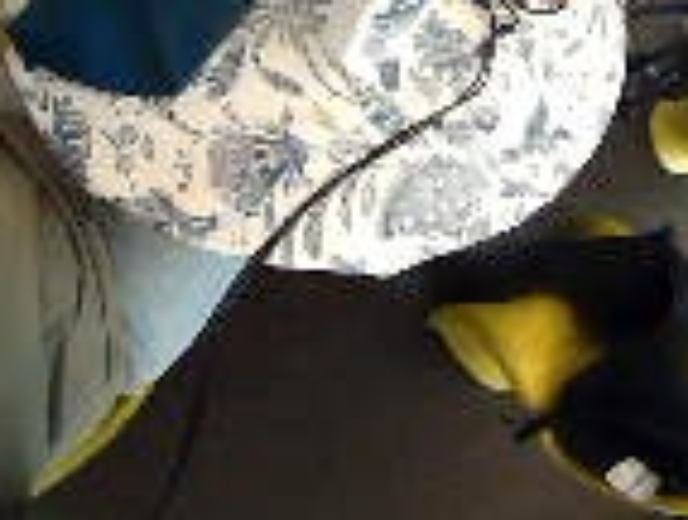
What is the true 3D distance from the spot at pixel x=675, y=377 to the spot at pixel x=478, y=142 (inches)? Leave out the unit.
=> 31.0
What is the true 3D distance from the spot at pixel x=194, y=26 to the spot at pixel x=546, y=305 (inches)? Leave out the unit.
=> 39.4
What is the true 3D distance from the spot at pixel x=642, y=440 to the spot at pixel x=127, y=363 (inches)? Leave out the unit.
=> 36.3
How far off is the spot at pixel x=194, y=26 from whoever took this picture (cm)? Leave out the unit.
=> 27.2
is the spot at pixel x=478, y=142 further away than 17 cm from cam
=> yes
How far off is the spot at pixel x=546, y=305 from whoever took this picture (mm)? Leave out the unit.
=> 916
